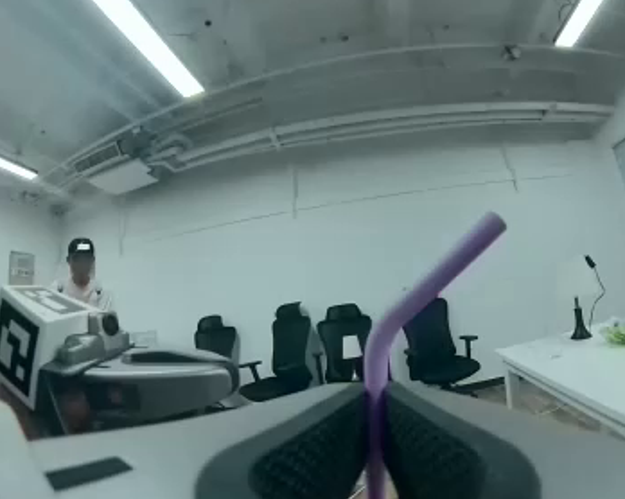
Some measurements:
**dist the surface at column 469, row 96 to the surface at column 385, row 65?
A. 13 feet
B. 4 feet
C. 7 feet
D. 24 feet**
B

**Please compare the surface at column 507, row 106 and the surface at column 173, row 94 and say which is nearer to the camera.
A. the surface at column 507, row 106
B. the surface at column 173, row 94**
A

**what depth is the surface at column 620, row 180 at
A. 6 feet
B. 14 feet
C. 9 feet**
A

**What is the true 3D distance from the surface at column 410, row 358 to the surface at column 507, row 106?
A. 14 feet
B. 9 feet
C. 5 feet**
B

**Is the surface at column 469, row 96 more than 7 feet from where the picture was taken?
A. Yes
B. No**
A

